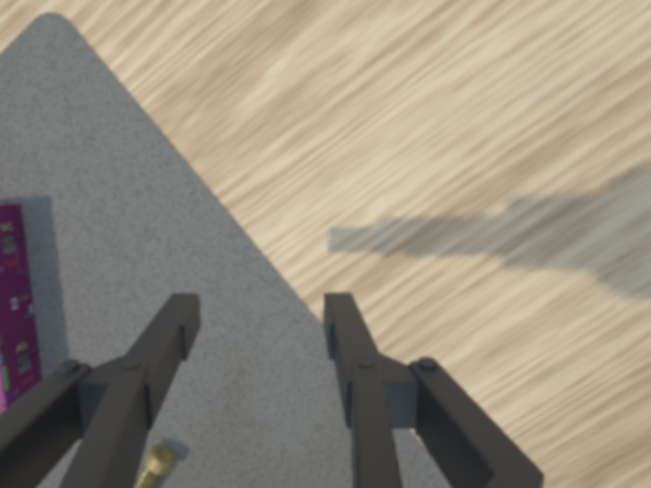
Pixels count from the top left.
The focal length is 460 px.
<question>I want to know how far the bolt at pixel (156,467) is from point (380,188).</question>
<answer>0.191 m</answer>
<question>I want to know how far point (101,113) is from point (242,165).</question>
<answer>0.081 m</answer>
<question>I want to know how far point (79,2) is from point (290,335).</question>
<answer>0.209 m</answer>
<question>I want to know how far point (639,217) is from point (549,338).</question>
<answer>0.074 m</answer>
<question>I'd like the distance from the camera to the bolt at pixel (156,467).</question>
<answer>0.253 m</answer>
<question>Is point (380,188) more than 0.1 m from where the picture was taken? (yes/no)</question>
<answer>Yes</answer>
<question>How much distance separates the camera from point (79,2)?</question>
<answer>0.226 m</answer>
